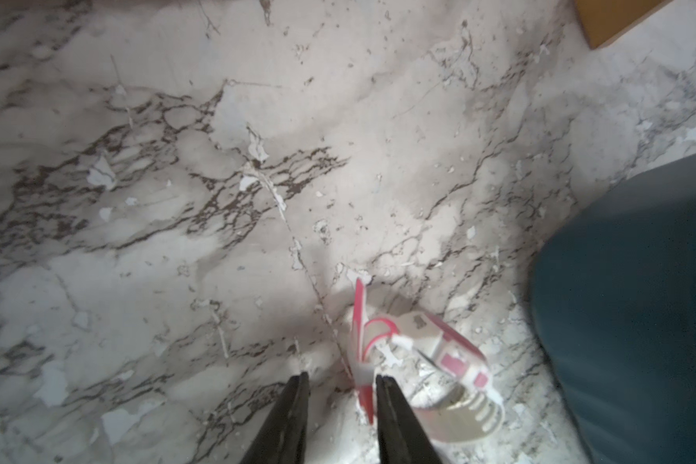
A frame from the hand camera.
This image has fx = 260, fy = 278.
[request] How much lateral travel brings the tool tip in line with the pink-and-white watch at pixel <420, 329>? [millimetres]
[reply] Just about 33 mm to the right.
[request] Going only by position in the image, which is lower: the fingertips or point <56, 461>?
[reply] Point <56, 461> is lower in the image.
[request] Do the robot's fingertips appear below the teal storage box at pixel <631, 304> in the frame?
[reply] Yes.
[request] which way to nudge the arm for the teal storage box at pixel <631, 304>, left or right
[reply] That's right.
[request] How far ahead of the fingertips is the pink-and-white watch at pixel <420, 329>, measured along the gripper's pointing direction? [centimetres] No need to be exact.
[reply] About 2 cm.
